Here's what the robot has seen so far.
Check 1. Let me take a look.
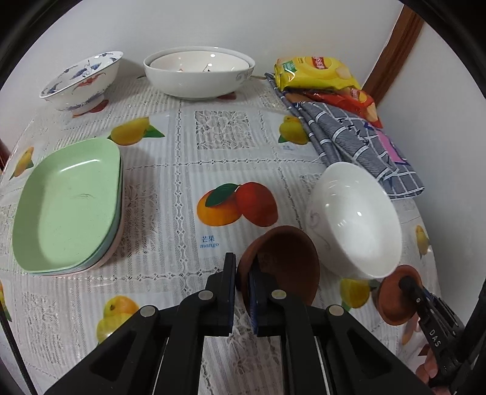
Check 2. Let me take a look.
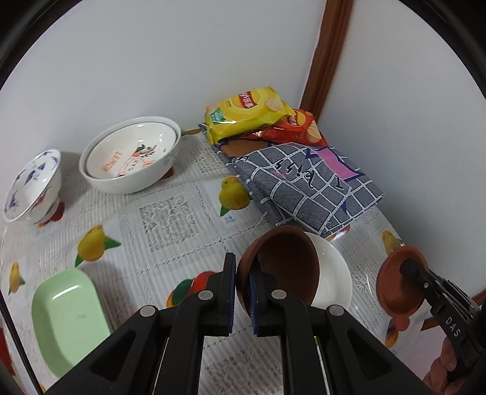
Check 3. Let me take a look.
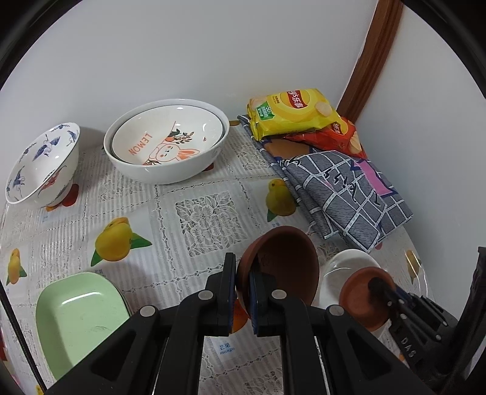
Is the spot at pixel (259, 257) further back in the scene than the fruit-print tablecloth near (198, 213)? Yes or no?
no

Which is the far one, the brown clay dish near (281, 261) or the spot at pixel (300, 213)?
the spot at pixel (300, 213)

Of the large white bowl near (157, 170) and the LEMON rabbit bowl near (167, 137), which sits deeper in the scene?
the LEMON rabbit bowl

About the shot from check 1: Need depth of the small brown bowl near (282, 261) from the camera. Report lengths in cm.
14.2 cm

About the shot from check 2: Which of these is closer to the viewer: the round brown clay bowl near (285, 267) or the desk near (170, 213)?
the round brown clay bowl

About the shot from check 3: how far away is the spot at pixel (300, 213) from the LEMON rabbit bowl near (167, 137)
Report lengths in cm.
26.9 cm

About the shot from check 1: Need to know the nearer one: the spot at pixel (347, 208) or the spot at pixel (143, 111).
the spot at pixel (347, 208)

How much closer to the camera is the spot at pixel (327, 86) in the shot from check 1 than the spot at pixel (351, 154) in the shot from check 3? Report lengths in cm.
5.8 cm

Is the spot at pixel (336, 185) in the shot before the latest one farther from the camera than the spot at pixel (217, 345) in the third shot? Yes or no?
yes

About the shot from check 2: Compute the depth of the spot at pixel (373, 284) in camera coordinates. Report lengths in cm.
24.1 cm

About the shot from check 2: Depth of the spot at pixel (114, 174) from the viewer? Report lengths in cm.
28.9 cm

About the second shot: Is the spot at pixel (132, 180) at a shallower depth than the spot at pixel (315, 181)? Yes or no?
yes

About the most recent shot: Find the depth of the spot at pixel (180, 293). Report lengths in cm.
18.7 cm

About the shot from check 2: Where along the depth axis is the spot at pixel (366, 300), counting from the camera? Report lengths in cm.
22.5 cm

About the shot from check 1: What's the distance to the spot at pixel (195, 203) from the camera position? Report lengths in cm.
18.2 cm

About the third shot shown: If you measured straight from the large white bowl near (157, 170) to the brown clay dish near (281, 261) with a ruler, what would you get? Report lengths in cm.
16.7 cm

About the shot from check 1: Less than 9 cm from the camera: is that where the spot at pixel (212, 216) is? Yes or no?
no

